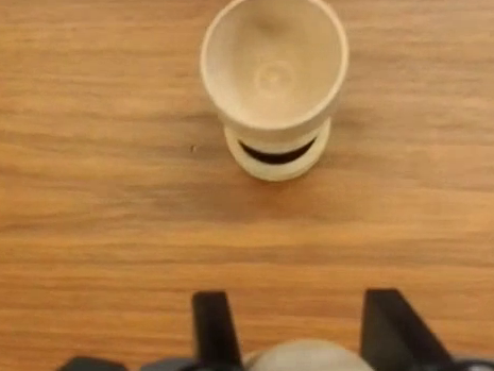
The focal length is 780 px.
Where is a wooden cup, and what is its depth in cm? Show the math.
Position in the image: (276, 47)
Endpoints: (200, 62), (337, 99)
Apparent size = sqrt((337 - 200)**2 + (99 - 62)**2) = 142 px
Real size ~ 4.5 cm
Distance from the camera = focal length * real size / apparent size = 780 * 4.5 / 142 = 24.7 cm
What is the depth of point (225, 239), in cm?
31.4
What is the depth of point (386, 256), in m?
0.30
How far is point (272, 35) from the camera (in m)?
0.25
